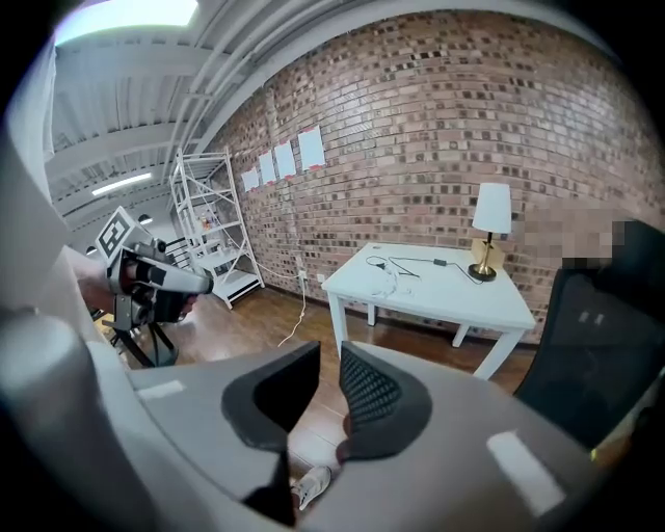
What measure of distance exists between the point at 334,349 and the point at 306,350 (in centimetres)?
125.6

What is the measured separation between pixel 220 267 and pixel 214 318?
4.731 ft

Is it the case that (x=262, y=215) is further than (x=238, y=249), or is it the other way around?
(x=238, y=249)

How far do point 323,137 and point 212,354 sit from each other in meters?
2.122

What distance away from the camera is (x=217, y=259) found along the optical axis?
179.2cm

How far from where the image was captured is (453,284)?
52.0 centimetres

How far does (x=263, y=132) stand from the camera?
1.164 meters

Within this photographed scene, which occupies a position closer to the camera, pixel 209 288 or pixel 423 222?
pixel 209 288

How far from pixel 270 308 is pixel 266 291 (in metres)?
0.450

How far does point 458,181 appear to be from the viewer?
25.81 inches

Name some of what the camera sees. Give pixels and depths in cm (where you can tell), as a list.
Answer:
- white table (442,296): 47.7 cm
- white power strip (387,284): 59.2 cm
- lamp (489,224)

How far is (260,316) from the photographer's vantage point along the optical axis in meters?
1.684

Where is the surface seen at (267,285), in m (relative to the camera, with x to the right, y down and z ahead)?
(-0.958, 0.304, 2.240)

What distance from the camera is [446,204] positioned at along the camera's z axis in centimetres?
74.5

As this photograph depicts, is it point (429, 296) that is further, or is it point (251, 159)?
point (251, 159)

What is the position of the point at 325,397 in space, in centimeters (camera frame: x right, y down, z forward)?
(-3.6, 86.1, 83.6)

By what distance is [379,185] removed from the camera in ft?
2.977

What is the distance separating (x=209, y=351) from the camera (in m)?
1.219
